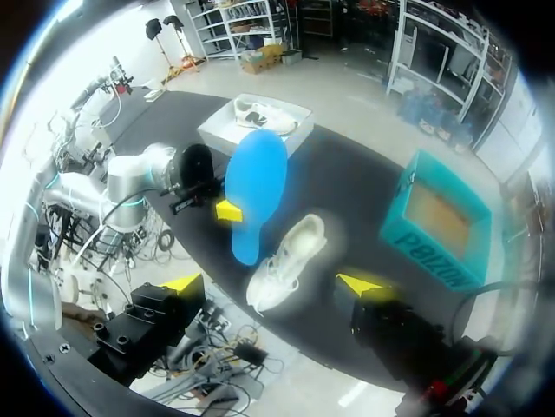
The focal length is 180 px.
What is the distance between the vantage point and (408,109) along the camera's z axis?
4.840ft

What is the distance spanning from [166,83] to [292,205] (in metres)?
5.066

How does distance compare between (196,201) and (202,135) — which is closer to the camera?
(196,201)

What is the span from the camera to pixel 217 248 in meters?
0.547

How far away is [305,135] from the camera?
657mm

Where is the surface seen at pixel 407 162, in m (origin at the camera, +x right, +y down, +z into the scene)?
(1.337, -0.470, 1.406)

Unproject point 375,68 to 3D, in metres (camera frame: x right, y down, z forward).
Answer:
(1.937, -2.667, 2.240)

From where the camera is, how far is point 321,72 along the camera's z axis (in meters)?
2.290

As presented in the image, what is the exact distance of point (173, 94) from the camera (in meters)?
1.140

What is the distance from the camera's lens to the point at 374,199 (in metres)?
0.531

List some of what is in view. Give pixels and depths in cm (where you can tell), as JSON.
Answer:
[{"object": "insole", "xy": [256, 188], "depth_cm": 21.7}, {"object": "teal shoebox", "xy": [439, 221]}]

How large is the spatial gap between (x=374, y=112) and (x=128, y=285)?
333.7 cm

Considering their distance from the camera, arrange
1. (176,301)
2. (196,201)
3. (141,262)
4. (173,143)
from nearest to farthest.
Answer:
1. (176,301)
2. (196,201)
3. (173,143)
4. (141,262)

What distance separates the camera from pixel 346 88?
2016 mm

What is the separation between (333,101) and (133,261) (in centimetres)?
288.8

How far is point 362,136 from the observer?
160.4 centimetres

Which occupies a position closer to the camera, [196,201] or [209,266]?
[196,201]

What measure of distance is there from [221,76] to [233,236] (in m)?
3.680
